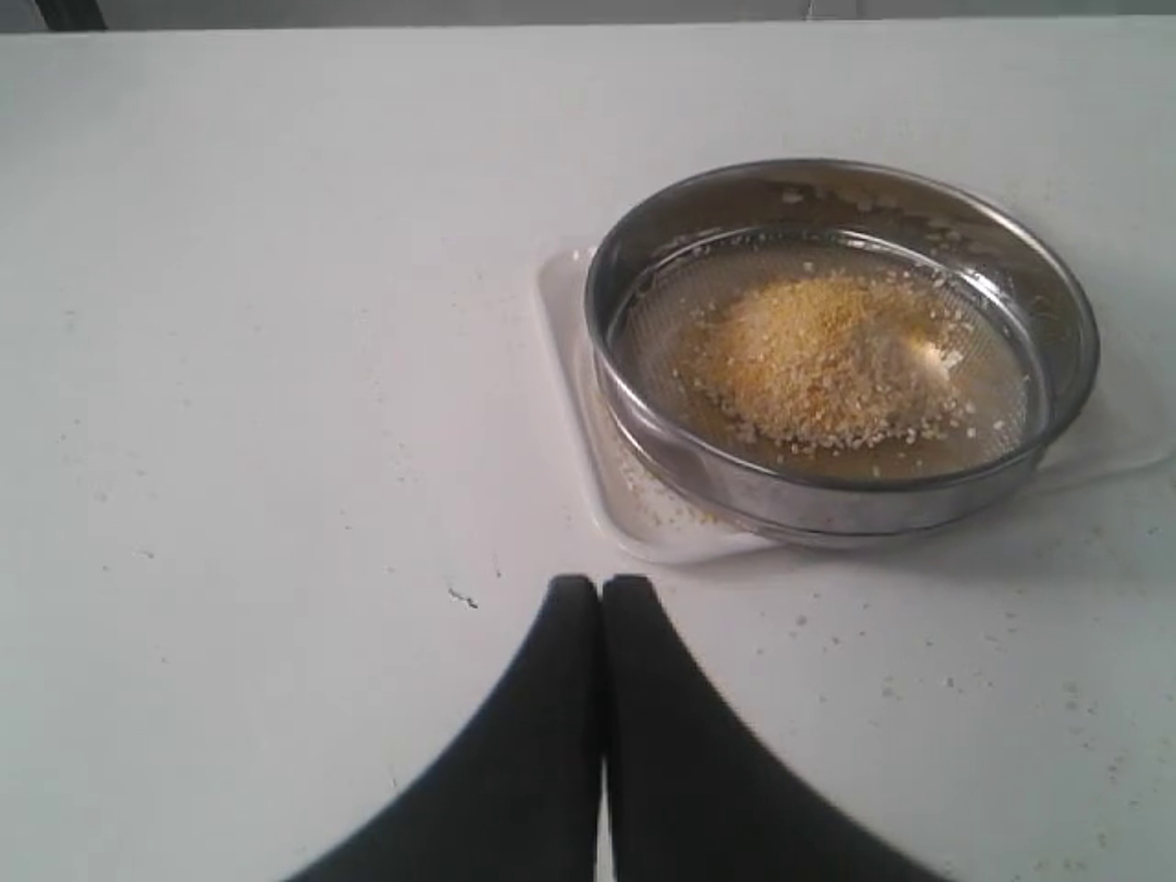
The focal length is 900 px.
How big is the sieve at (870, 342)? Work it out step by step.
True size ≈ 19.9 cm
Opposite edges: (602, 387), (1089, 306)
Size in pixels = √((1089 - 602)² + (387 - 306)²) = 494 px
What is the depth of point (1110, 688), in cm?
32.5
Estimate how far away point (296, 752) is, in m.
0.309
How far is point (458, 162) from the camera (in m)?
0.531
